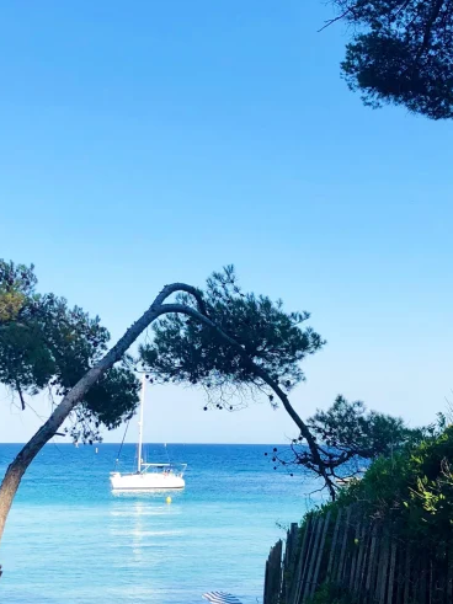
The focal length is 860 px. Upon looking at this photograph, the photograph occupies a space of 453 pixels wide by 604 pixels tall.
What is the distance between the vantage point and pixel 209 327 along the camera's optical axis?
12285mm

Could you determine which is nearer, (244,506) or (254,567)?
(254,567)

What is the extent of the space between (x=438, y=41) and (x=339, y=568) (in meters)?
7.26

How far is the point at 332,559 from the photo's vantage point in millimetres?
6497

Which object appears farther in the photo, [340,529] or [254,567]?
[254,567]

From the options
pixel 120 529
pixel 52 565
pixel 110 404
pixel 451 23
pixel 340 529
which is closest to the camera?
pixel 340 529

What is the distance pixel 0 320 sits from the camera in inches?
488

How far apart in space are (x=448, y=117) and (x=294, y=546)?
6.08 metres

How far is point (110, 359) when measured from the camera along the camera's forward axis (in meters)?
11.3

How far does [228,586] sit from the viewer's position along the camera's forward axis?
81.5 feet

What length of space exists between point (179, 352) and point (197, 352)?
10.7 inches

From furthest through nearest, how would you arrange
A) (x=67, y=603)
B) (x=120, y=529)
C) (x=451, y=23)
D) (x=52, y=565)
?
(x=120, y=529) > (x=52, y=565) > (x=67, y=603) > (x=451, y=23)

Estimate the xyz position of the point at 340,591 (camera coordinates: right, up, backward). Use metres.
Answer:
(0.82, -2.10, -6.17)

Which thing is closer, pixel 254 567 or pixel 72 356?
pixel 72 356

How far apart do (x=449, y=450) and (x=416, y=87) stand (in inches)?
262

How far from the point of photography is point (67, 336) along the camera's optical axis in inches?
497

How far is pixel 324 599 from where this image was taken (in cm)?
611

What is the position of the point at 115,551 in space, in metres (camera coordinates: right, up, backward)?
(-4.24, -9.51, -32.40)

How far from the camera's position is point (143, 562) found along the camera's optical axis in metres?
29.3

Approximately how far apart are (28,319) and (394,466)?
8.04m

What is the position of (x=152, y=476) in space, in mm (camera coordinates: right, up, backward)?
(-5517, -12958, -63173)

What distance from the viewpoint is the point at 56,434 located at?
38.3ft

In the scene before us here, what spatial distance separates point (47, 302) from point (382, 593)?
8340mm
